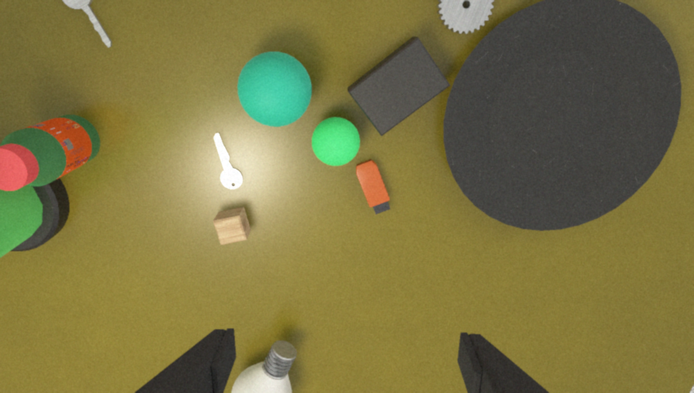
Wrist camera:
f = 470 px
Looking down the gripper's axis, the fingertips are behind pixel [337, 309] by 29.2 cm.
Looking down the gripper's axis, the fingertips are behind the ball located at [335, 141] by 24.8 cm.
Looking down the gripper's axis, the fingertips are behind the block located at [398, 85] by 26.1 cm.
